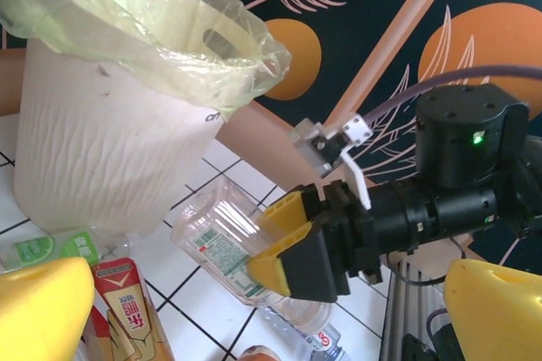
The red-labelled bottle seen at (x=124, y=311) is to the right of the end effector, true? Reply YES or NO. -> NO.
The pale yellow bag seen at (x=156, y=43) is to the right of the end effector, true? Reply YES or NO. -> NO.
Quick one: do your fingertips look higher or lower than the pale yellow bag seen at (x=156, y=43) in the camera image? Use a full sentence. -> The fingertips are lower in the camera image.
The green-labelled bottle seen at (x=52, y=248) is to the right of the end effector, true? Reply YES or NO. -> NO.
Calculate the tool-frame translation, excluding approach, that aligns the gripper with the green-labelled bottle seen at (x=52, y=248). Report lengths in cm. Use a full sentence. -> The alignment correction needed for the green-labelled bottle seen at (x=52, y=248) in gripper coordinates is 22.8 cm left and 19.4 cm down.
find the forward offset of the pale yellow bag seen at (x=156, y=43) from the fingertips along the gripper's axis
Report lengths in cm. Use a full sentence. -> Counting only the direction the gripper points, the pale yellow bag seen at (x=156, y=43) is ahead of the jaw tips by 25.4 cm.
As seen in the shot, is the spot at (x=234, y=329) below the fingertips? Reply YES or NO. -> YES.
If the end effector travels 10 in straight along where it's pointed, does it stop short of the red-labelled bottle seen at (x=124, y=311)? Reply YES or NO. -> NO.
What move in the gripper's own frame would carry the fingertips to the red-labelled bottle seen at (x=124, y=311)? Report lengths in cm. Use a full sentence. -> The TCP reaches the red-labelled bottle seen at (x=124, y=311) after a tool-frame translation of 14.1 cm left, 23.5 cm down and 17.5 cm forward.
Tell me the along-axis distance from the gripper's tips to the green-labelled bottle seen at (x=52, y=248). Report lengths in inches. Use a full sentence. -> The forward offset of the green-labelled bottle seen at (x=52, y=248) from the gripper's fingertips along the gripper's axis is 8.7 in.
